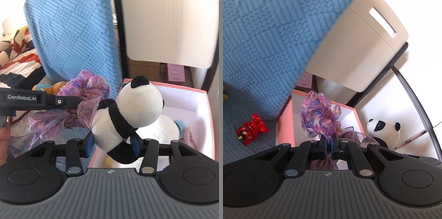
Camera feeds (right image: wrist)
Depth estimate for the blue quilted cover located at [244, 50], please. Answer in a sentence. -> The blue quilted cover located at [244, 50] sits 22.4 cm from the camera.
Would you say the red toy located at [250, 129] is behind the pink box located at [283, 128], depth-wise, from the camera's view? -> No.
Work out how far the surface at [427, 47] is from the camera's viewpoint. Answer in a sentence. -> From the look of it, the surface at [427, 47] is 45.0 cm from the camera.
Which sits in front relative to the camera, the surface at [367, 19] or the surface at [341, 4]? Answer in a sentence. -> Of the surface at [367, 19] and the surface at [341, 4], the one in front from the camera's view is the surface at [341, 4].
